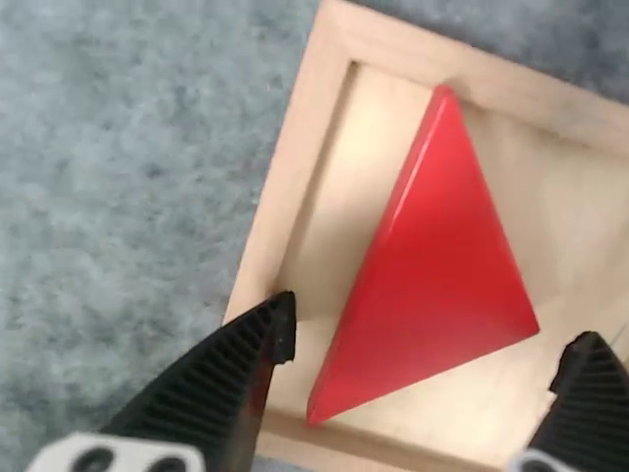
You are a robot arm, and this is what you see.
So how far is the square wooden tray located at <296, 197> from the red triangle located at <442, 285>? Roughly 0.044 meters.
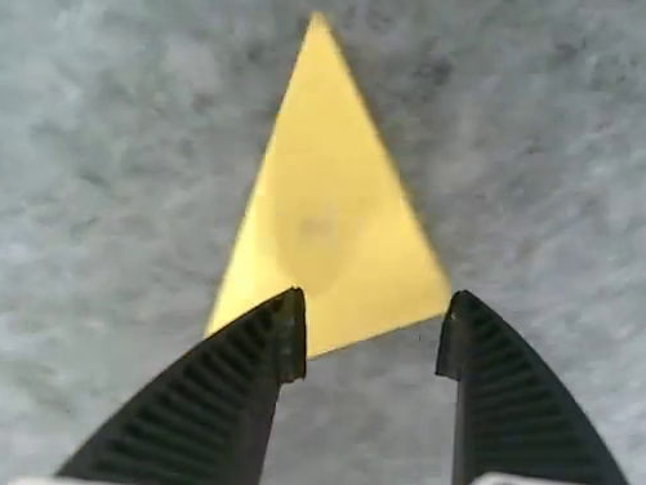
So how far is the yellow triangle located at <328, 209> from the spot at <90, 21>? Roughly 0.061 meters.
